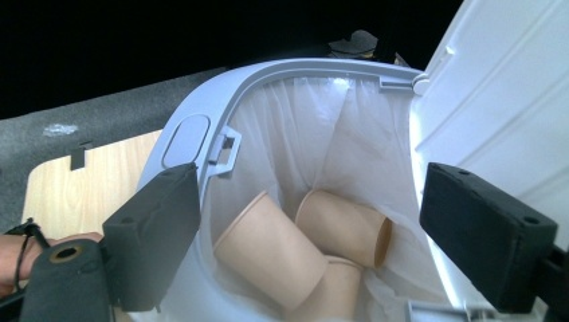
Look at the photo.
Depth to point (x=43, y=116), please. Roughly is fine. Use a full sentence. The depth of point (x=43, y=116) is 150 centimeters.
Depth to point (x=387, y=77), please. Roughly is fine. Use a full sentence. The depth of point (x=387, y=77) is 21 centimeters.
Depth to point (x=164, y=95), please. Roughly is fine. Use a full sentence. The depth of point (x=164, y=95) is 158 centimeters.
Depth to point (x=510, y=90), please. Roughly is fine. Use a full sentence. The depth of point (x=510, y=90) is 13 centimeters.
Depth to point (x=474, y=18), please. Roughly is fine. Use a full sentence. The depth of point (x=474, y=18) is 16 centimeters.
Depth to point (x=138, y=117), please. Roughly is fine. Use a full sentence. The depth of point (x=138, y=117) is 149 centimeters.
